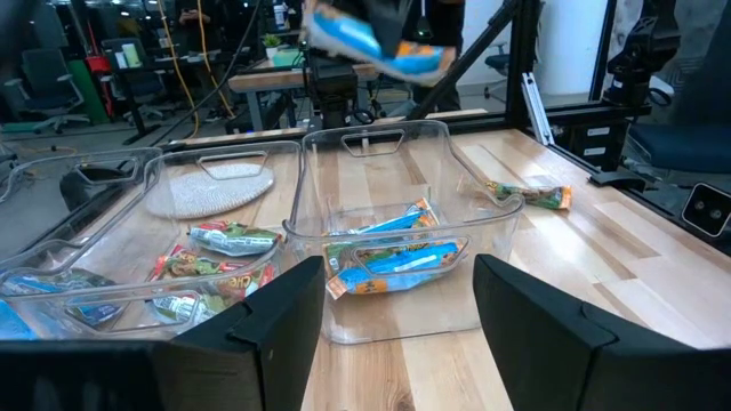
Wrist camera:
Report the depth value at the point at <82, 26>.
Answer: 3.40 m
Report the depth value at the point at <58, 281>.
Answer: 0.34 m
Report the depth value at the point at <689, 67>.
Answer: 1.59 m
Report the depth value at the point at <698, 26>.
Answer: 1.54 m
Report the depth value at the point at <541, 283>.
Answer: 0.08 m
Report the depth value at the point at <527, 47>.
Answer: 0.68 m
